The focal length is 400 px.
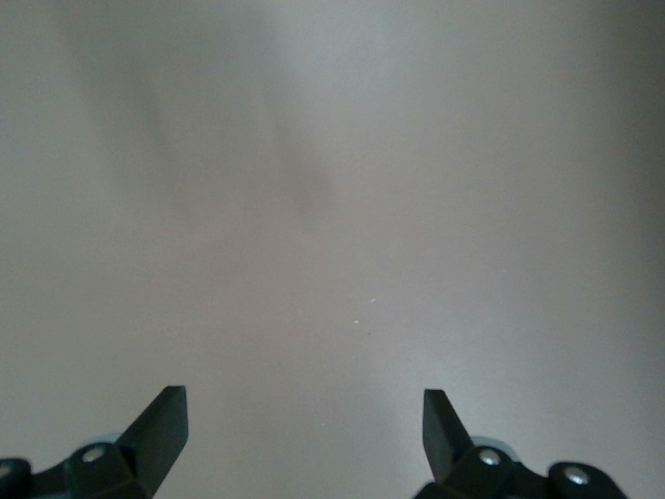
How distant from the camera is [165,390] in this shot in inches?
5.63

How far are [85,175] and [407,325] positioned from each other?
0.294 metres

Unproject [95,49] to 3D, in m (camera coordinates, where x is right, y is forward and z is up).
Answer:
(-0.190, 0.315, 0.160)

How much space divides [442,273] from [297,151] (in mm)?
154

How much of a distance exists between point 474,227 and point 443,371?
0.125 meters

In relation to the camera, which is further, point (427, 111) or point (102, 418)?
point (102, 418)

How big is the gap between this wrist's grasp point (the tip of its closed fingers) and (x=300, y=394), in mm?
194

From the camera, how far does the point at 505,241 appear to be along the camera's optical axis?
1.077 ft

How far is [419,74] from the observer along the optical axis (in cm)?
31.4

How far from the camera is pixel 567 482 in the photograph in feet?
0.306

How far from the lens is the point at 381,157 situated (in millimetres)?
322

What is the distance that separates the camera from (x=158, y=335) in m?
0.341

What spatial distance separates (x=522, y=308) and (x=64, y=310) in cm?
38.7

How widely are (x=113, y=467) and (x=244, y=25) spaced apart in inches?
12.30

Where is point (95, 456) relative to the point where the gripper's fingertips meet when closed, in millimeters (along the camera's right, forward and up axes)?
(-52, -60, 6)

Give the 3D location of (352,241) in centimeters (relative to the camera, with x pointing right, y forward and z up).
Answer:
(1.4, 33.0, 0.8)

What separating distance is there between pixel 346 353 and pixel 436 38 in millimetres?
263

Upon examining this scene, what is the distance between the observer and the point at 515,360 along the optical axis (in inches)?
13.38

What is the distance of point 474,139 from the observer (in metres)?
0.319

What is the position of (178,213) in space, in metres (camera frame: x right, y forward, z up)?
(-0.129, 0.329, 0.031)

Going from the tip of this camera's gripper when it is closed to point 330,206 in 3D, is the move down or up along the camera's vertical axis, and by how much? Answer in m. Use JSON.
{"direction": "up", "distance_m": 0.096}

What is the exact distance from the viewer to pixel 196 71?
0.316m

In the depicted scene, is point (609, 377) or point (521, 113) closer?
point (521, 113)

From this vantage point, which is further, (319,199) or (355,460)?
(355,460)

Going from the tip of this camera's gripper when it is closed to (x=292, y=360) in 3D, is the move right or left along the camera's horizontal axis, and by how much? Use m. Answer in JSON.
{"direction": "left", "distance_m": 0.025}
